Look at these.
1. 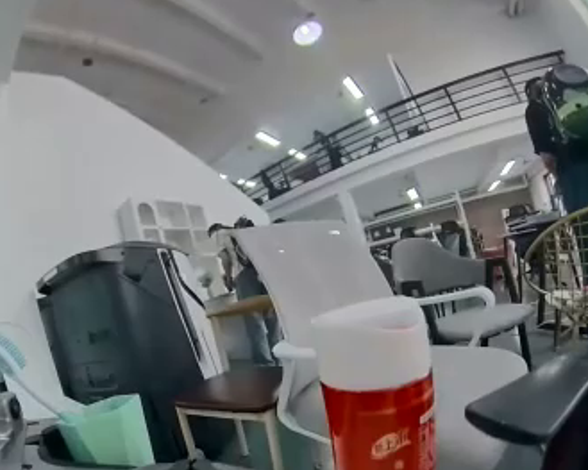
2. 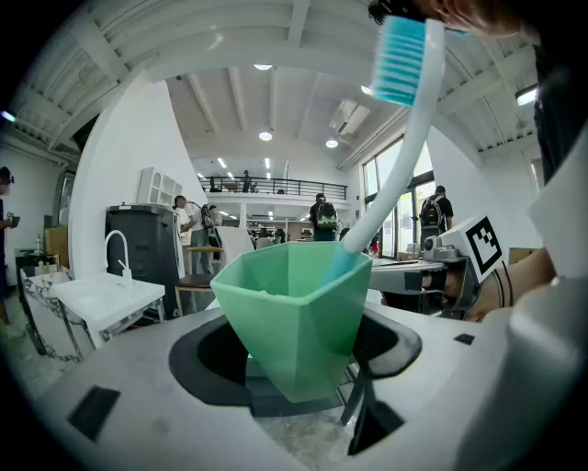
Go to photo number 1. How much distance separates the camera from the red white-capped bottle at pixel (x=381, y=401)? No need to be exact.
0.1 meters.
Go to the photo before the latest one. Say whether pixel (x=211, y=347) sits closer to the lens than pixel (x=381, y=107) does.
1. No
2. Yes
2
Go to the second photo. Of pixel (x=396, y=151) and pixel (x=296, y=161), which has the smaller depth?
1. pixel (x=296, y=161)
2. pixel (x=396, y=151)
2
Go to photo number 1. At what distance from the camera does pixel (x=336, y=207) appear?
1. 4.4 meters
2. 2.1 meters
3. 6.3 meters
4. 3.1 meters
3
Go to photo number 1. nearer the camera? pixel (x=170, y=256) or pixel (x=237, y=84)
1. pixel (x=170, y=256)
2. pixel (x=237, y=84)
1
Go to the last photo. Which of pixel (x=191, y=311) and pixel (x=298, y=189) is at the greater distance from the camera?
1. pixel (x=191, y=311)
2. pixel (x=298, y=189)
2
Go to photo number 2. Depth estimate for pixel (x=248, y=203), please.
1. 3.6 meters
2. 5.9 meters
2
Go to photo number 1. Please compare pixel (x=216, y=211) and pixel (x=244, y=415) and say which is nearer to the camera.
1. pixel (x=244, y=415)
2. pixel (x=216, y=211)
1
